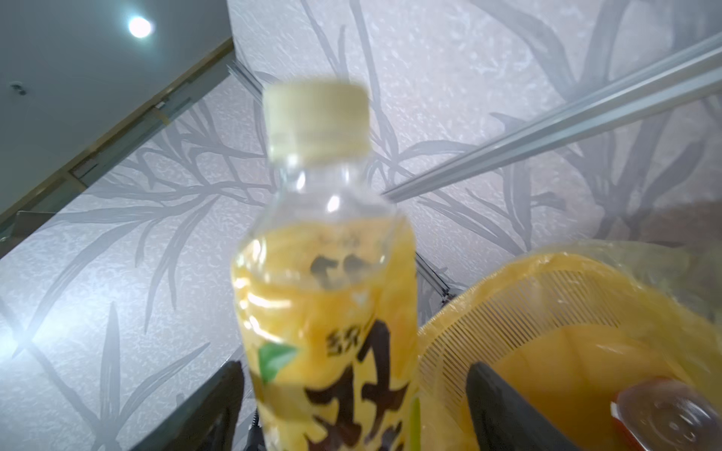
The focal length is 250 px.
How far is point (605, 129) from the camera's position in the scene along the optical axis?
271 mm

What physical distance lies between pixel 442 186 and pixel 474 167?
136mm

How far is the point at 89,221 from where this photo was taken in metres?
0.630

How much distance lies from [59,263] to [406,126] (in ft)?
2.802

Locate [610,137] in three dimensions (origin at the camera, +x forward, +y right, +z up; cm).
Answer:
(27.7, 28.3, 9.2)

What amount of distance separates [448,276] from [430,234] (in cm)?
20.1

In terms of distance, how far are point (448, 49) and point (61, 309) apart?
95.0 centimetres

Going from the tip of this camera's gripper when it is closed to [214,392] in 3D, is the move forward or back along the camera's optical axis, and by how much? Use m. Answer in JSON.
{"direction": "back", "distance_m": 0.019}

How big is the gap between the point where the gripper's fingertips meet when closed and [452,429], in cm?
30.6

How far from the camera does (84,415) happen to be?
60.4cm

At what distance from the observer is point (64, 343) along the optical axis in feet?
1.978

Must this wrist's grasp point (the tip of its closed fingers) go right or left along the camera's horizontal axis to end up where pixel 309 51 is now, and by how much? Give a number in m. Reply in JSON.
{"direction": "left", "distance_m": 0.083}

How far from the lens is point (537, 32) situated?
0.256 metres

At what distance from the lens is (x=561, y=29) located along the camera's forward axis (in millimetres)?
242

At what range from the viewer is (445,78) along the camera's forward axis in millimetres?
357

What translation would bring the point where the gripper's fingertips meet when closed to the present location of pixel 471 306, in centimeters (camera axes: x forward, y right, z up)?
(23.0, 15.4, -4.4)

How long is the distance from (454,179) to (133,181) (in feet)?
2.575

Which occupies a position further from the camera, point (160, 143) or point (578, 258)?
point (160, 143)

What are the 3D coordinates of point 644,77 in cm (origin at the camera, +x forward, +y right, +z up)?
(20.9, 24.1, 11.6)

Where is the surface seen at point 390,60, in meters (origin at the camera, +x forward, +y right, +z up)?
(0.397, 0.060, 0.244)

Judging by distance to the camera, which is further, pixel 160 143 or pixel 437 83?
pixel 160 143

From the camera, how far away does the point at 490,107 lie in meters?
0.342

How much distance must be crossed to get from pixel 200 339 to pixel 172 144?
1.648 ft

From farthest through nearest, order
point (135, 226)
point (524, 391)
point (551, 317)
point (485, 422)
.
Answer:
1. point (135, 226)
2. point (524, 391)
3. point (551, 317)
4. point (485, 422)

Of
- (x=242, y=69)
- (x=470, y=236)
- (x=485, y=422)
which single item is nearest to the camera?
(x=485, y=422)

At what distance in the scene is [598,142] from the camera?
0.288 meters

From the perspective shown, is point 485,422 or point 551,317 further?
point 551,317
